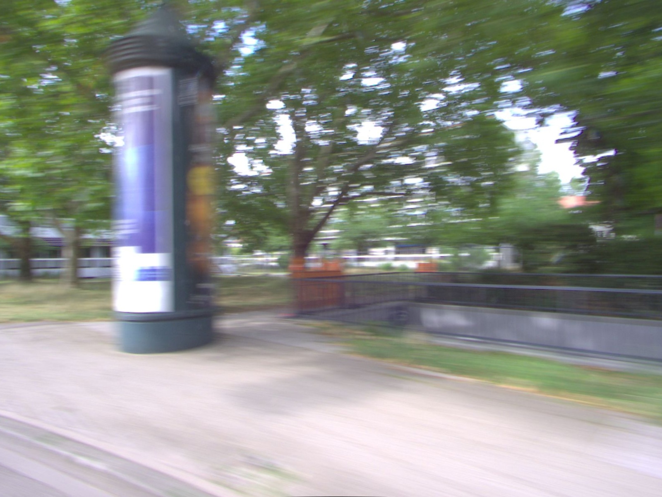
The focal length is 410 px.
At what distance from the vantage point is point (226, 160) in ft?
27.4

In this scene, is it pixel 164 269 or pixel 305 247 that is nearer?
pixel 164 269

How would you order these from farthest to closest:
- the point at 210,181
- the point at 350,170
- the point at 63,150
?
the point at 350,170 > the point at 63,150 > the point at 210,181

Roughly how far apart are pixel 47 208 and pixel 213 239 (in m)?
2.77

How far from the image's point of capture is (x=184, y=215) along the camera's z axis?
19.6 ft

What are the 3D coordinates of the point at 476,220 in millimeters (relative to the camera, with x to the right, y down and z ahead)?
(9160, -1673, 25500)

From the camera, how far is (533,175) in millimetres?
40290

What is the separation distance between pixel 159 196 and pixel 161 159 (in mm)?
510

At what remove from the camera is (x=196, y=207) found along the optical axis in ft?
20.3

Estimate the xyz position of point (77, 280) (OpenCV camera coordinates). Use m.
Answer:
(-10.57, 1.29, 17.00)

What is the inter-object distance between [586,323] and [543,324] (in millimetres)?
892

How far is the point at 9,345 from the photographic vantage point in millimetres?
6368

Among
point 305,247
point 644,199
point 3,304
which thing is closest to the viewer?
point 3,304

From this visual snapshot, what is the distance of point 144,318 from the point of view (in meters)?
5.77

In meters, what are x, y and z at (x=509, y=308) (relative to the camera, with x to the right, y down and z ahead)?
(4.50, 1.46, 10.16)

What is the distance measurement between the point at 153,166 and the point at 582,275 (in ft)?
29.7

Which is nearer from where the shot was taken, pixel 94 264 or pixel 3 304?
pixel 3 304

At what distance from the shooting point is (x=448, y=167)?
66.1ft

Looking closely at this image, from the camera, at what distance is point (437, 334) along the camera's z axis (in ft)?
37.5

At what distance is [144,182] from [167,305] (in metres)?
1.73

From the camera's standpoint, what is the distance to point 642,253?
914 cm

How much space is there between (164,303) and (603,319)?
28.9 feet
